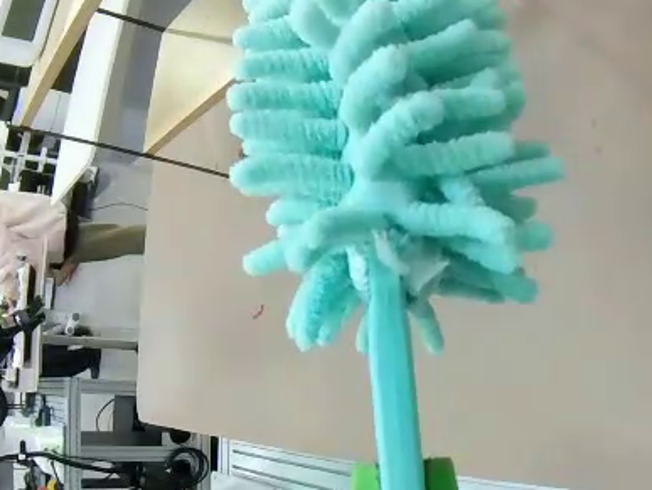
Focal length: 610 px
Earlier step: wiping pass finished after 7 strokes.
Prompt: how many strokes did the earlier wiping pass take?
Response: The earlier wiping pass took 7 strokes.

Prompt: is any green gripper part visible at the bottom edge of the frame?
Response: Yes, a bit of green.

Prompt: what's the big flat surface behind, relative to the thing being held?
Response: The plain beige-brown surface is behind the fluffy teal duster.

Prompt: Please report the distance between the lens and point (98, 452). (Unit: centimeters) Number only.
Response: 264.0

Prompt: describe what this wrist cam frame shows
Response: A fluffy teal duster is held up by its handle over a plain beige-brown surface, with a cluttered workspace along the left side.

